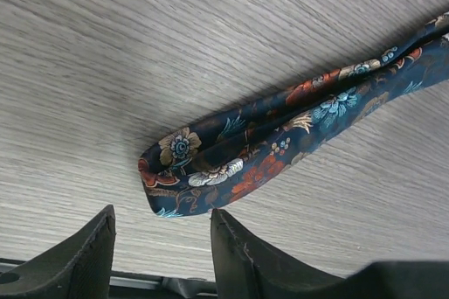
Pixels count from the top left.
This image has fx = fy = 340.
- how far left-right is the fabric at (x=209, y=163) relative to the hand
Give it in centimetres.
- Best guess: 2.1cm right.
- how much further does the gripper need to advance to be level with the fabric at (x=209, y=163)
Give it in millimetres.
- It's 28mm.
